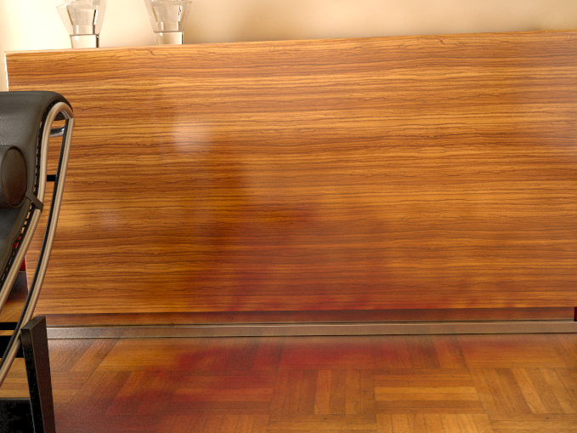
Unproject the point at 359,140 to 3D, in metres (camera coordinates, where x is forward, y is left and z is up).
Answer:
(2.18, -0.21, 0.22)

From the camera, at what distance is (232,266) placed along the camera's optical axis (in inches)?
90.3

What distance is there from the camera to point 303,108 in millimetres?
2170

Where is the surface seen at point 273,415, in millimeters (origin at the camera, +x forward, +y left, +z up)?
(1847, 37, -481)

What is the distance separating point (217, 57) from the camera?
2.16 meters

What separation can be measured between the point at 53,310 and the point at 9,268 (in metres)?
0.90

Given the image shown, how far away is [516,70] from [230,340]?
116 cm

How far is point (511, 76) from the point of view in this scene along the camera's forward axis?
2103 millimetres

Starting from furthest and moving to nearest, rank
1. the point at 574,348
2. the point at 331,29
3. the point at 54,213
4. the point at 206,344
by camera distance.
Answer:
the point at 331,29
the point at 206,344
the point at 574,348
the point at 54,213

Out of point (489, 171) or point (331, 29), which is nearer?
point (489, 171)

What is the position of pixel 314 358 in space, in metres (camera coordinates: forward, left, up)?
(2.17, -0.08, -0.40)

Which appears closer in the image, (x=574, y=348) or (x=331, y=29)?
(x=574, y=348)

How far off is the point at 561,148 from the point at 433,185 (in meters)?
0.38

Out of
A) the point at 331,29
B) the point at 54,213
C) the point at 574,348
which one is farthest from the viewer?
the point at 331,29

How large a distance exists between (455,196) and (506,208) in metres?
0.15

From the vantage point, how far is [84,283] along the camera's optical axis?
2342 mm

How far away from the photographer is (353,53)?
2.12 meters

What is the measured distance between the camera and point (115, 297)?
2.34 metres

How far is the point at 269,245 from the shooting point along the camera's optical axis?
2.27m

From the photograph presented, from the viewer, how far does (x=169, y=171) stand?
2241 millimetres

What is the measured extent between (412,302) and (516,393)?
458mm

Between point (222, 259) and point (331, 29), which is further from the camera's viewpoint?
point (331, 29)

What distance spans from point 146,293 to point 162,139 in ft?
1.58
